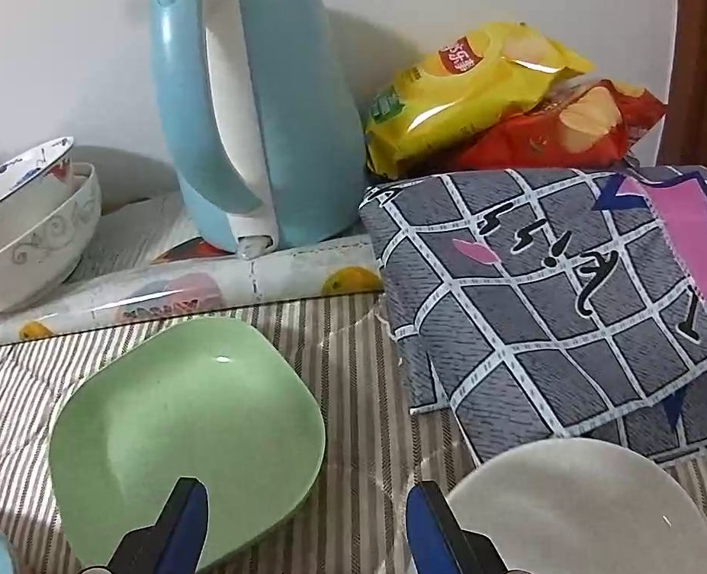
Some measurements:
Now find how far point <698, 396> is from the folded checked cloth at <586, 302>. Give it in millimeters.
87 millimetres

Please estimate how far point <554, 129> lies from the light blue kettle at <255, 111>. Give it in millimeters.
184 millimetres

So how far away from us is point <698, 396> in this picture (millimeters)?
204 millimetres

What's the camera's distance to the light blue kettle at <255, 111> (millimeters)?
262 millimetres

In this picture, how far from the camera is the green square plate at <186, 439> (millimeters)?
237 millimetres

